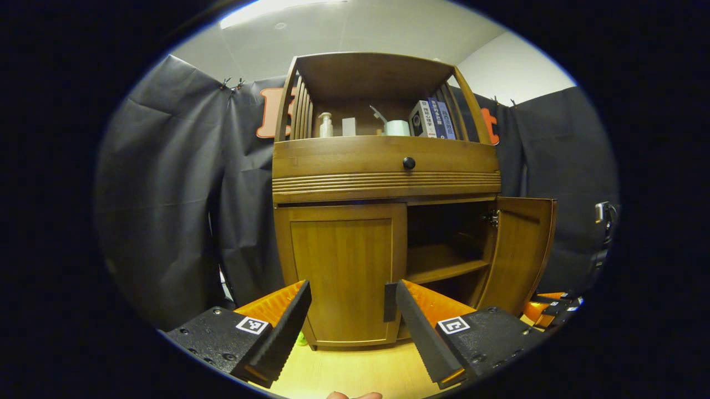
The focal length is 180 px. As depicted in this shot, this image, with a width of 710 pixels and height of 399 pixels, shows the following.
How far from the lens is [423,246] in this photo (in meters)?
0.631

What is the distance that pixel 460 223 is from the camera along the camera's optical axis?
532 mm

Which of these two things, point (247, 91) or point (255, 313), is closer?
point (255, 313)

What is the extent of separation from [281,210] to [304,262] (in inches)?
5.25

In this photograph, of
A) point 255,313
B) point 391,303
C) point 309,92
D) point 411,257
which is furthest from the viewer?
point 309,92

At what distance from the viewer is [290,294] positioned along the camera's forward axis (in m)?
0.112

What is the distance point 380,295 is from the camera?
0.361 meters

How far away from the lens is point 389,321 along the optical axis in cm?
33.1

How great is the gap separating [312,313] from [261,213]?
1.722 ft

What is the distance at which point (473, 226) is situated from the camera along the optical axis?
0.453m

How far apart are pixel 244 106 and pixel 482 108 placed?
136.9 centimetres

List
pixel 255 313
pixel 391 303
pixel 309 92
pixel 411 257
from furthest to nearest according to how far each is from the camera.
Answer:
1. pixel 309 92
2. pixel 411 257
3. pixel 391 303
4. pixel 255 313

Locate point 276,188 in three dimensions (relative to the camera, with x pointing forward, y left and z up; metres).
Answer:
(0.327, 0.155, 0.028)

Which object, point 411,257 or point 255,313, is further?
point 411,257

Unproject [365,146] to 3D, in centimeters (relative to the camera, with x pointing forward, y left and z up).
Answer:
(33.1, -2.0, 11.9)

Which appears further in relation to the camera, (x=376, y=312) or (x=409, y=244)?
(x=409, y=244)

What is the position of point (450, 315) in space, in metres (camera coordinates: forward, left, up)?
(0.075, -0.059, -0.081)

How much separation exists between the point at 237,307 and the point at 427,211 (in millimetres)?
1006

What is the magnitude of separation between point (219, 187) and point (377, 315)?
769 mm

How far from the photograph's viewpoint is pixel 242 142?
2.231ft

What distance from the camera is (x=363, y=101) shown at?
713 mm

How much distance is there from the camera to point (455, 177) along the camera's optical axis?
0.343 m

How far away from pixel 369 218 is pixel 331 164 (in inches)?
5.52
